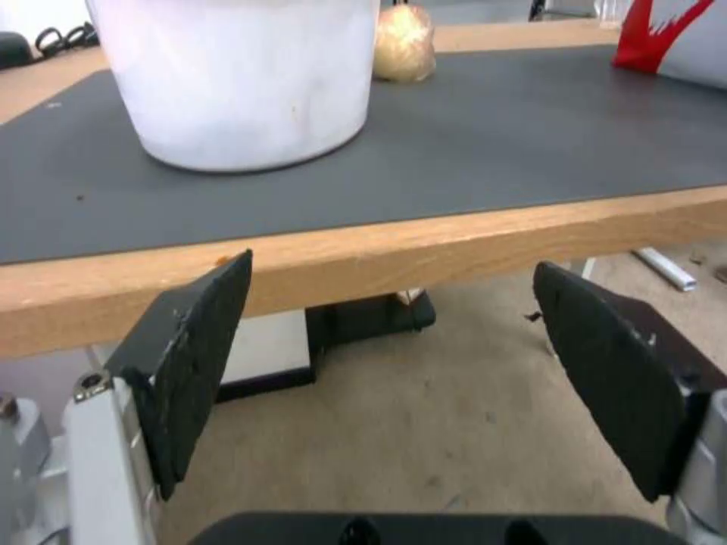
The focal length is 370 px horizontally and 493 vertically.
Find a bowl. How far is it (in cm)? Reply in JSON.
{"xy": [243, 83], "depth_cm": 21.0}
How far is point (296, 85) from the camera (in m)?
0.229
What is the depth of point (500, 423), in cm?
102.5
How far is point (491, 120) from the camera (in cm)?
32.5
